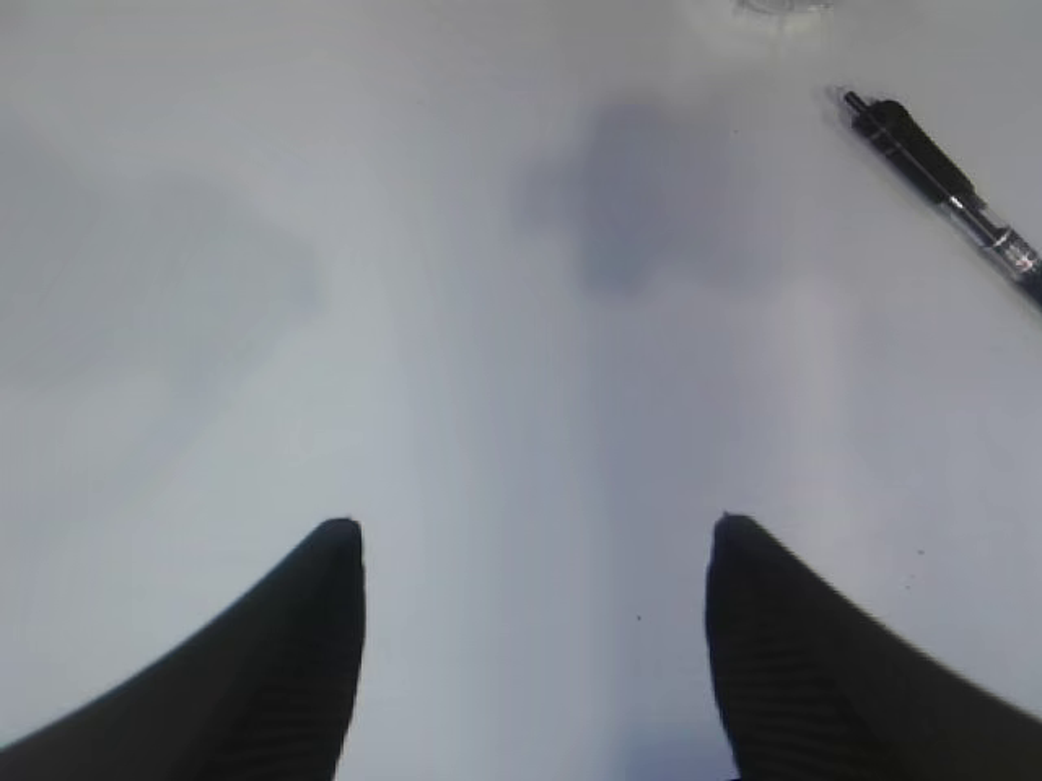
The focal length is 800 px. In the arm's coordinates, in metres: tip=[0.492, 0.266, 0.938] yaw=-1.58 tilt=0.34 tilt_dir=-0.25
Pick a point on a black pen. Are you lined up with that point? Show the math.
Black pen: at (884, 122)
Where the gripper would land: (490, 435)
Offset right in the image ≈ 0.137 m
Offset up in the image ≈ 0.111 m
Image right, in the arm's axes = (cos(yaw), sin(yaw)) = (cos(-1.58), sin(-1.58)) = (-0.009, -1.000)
Image up, in the arm's axes = (-sin(yaw), cos(yaw)) = (1.000, -0.009)
Move = offset right × image right + offset up × image up = 0.137 × (-0.009, -1.000) + 0.111 × (1.000, -0.009) = (0.110, -0.138) m
Goal = tip + move = (0.492, 0.266) + (0.110, -0.138) = (0.602, 0.128) m
Distance to move = √(0.110² + (-0.138)²) = 0.176 m
Lined up (within 0.02 m)? 0.176 ≥ 0.02, so no
